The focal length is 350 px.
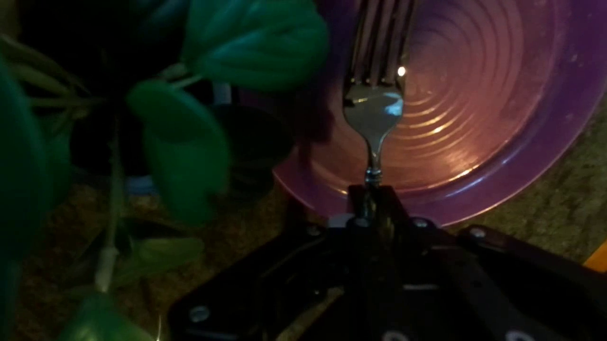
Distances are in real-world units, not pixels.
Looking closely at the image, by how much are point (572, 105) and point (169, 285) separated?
28.8 centimetres

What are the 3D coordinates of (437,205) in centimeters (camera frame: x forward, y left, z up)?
(22.2, -8.4, -2.2)

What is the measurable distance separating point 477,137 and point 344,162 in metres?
0.080

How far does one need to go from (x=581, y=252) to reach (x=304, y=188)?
0.223 meters

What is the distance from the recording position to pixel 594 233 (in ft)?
0.838

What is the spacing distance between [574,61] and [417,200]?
0.367 feet

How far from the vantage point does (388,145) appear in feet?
0.687

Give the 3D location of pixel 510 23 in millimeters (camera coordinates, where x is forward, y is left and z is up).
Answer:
(180, -106, 77)

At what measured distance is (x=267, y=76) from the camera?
91mm

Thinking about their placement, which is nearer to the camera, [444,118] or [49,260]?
[444,118]

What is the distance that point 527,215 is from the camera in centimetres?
24.5

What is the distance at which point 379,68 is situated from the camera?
6.25 inches

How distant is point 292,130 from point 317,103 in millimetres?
21

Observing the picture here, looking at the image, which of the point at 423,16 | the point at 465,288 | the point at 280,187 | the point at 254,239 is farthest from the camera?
the point at 254,239

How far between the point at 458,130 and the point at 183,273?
215 mm

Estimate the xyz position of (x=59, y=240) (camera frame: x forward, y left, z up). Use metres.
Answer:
(0.242, 0.172, -0.048)

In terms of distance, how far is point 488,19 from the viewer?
0.587 ft

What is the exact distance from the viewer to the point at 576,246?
261 millimetres

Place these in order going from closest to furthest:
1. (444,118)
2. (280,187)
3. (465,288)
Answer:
1. (465,288)
2. (444,118)
3. (280,187)

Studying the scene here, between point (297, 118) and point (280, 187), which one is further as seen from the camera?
point (280, 187)

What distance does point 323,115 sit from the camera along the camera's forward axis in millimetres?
196

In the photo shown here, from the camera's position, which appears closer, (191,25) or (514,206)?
(191,25)

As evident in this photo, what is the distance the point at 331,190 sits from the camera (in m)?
0.216
